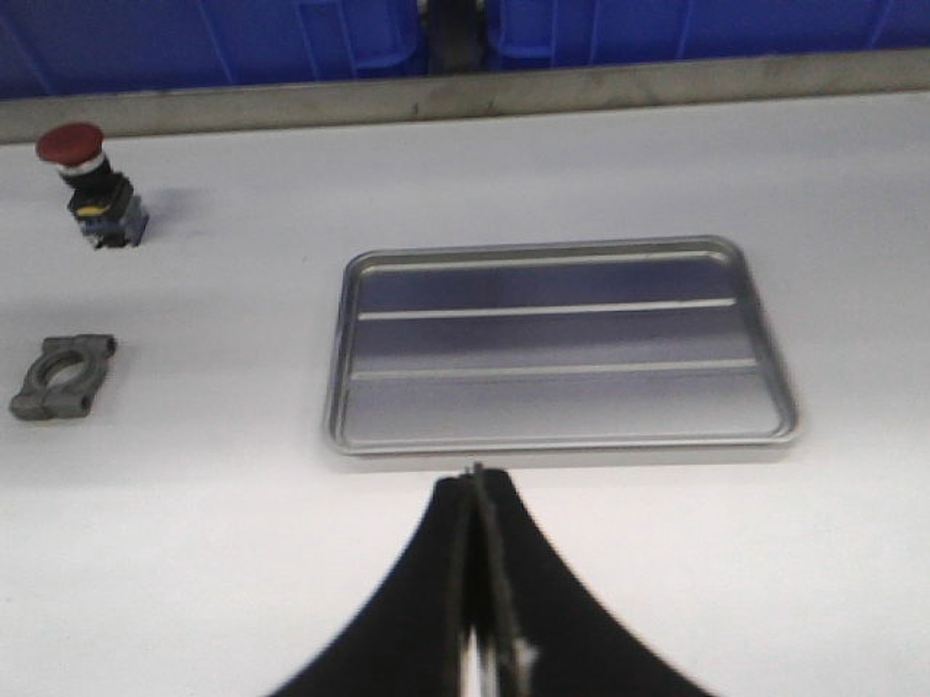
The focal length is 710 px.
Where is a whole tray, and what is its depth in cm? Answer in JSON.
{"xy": [560, 350], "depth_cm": 38.1}
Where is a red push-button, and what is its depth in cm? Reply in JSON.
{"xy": [87, 180], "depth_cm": 42.6}
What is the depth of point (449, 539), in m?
0.091
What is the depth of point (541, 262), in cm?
42.5
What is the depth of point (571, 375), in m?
0.369
